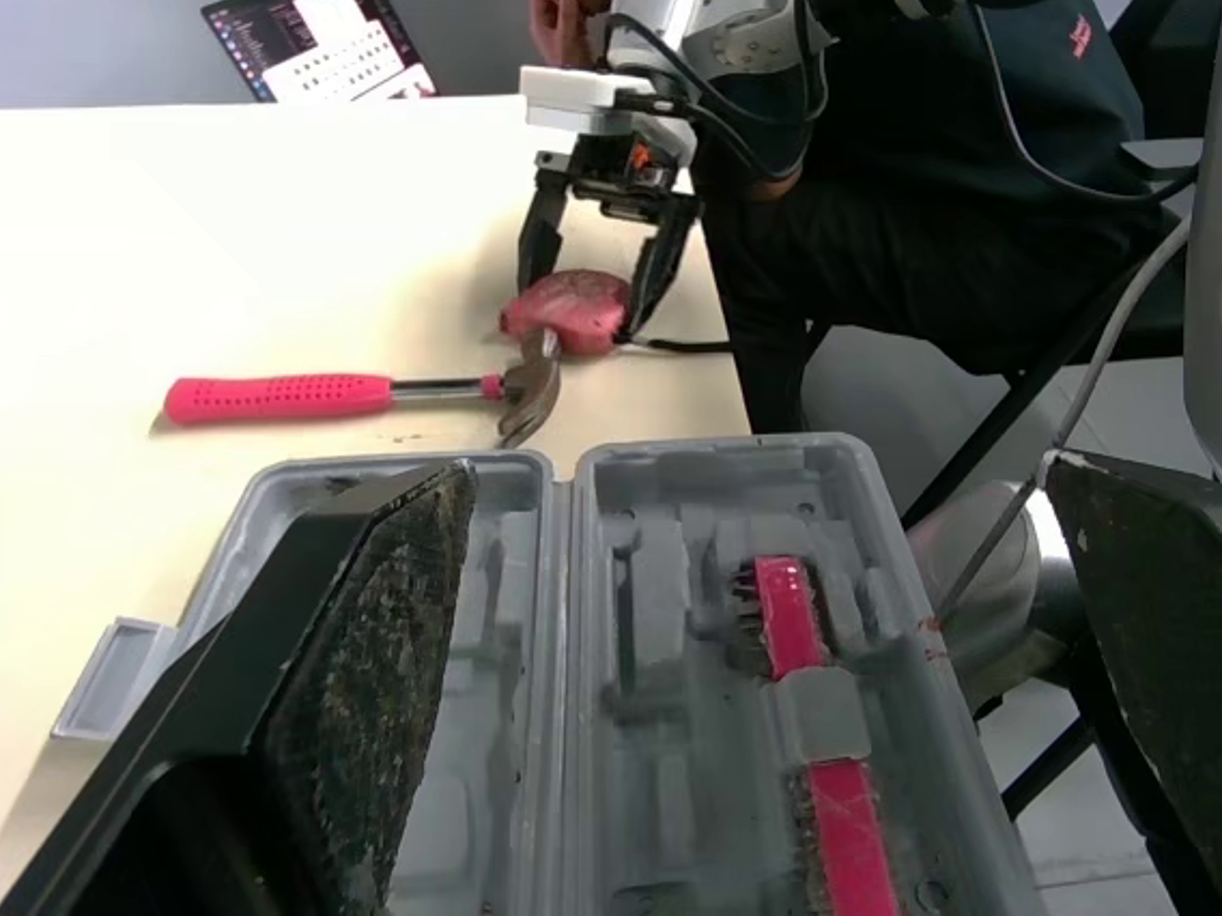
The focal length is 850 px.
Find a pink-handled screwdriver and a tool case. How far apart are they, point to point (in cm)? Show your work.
Pink-handled screwdriver: at (196, 401), depth: about 38.5 cm
Tool case: at (612, 764), depth: about 25.2 cm
Difference across the image: about 22.9 cm
Depth difference = 38.5 - 25.2 = 13.3 cm
Total distance = sqrt(difference across the image^2 + depth difference^2) = sqrt(22.9^2 + 13.3^2) = 26.5 cm
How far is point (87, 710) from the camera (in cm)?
26.3
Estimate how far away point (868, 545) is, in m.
0.310
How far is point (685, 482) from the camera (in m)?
0.340
